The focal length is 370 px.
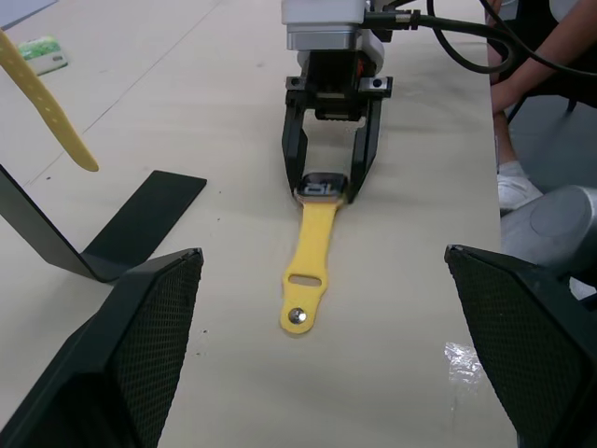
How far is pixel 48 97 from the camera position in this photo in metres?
0.189

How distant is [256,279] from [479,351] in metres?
0.161

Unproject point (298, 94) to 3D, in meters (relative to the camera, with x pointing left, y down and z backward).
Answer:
(-0.003, -0.094, -0.266)

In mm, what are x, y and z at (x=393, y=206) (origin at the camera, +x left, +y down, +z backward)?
(-69, -12, -255)

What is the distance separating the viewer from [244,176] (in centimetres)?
30.2

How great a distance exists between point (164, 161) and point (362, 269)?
21.4 cm

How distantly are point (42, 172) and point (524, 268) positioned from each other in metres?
0.410

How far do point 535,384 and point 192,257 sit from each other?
0.265 ft

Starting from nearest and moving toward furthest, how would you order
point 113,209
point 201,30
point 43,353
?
point 43,353, point 113,209, point 201,30

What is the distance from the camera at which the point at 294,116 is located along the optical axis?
0.269 metres

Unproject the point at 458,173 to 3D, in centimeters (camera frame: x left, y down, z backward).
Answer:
(-12.2, -3.8, -26.9)

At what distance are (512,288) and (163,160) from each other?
0.321 meters

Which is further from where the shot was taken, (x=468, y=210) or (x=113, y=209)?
(x=113, y=209)

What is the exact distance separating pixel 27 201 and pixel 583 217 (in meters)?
0.467

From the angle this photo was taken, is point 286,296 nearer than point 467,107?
Yes

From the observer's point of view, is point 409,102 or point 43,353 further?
point 409,102

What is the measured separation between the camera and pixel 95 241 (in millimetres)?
273

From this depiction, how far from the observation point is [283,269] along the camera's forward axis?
23.4 centimetres

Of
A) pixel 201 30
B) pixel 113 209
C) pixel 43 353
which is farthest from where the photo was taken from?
pixel 201 30

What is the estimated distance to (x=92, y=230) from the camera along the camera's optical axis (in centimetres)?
28.8

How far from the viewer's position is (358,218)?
0.827 feet

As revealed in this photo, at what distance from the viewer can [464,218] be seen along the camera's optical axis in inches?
9.43

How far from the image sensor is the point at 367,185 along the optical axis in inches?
10.74
